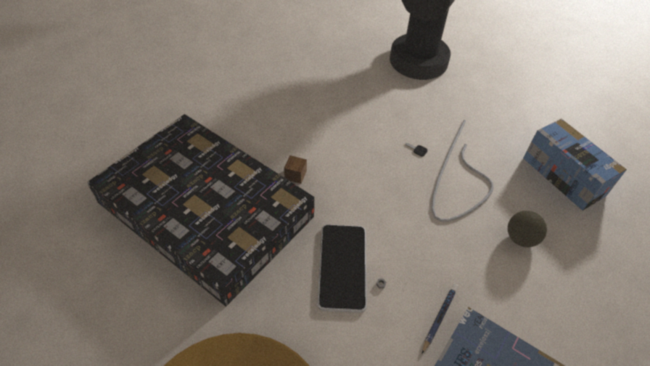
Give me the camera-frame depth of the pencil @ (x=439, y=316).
689 mm
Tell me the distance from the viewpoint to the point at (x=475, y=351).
647 mm
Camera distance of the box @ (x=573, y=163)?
803 mm
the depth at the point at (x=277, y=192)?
761 mm
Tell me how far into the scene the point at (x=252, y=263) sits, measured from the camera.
696 mm
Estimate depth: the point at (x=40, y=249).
748 mm
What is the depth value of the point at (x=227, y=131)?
918 mm
